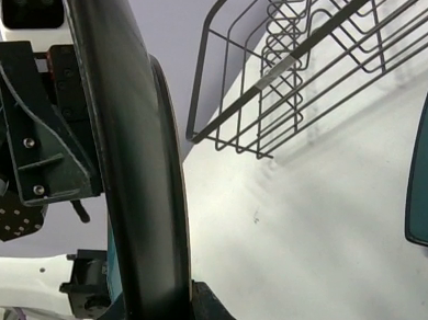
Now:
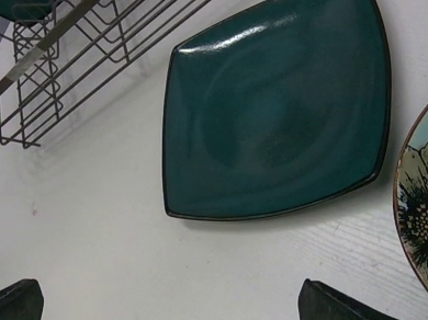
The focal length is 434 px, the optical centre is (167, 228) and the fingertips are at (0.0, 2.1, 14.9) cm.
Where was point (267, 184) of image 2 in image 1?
out of view
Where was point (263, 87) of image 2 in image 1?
out of view
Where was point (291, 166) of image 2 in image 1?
out of view
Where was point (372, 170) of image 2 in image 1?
out of view
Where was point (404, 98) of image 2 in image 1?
out of view
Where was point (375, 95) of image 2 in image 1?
out of view
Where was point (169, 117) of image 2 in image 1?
[426, 131]
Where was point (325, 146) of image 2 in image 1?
out of view
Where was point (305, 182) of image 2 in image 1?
out of view
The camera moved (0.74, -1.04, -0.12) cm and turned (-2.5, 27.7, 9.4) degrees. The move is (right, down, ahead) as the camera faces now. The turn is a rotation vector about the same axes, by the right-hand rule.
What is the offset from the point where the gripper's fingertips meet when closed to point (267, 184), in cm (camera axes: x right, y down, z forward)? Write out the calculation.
In image 1: out of view, so can't triangulate
Estimated depth ≈ 31.6 cm
Right of the camera = (x − centre x) × depth / focal length = (267 − 167) × 31.6 / 434 = 7.3 cm
Down from the camera = (y − centre y) × depth / focal length = (184 − 228) × 31.6 / 434 = -3.2 cm
Offset = (right, down, depth) − fingertips = (7.3, -3.2, 31.6) − (0.0, 2.1, 14.9) = (7.3, -5.3, 16.7) cm
Between the fingers? no
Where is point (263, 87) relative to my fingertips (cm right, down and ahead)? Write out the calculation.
In image 1: out of view, so can't triangulate
Estimated depth ≈ 34.2 cm
Right of the camera ≈ 7.7 cm
Down from the camera ≈ -11.2 cm
Offset = (right, down, depth) − fingertips = (7.7, -11.2, 34.2) − (0.0, 2.1, 14.9) = (7.7, -13.3, 19.3) cm
Between the fingers? no
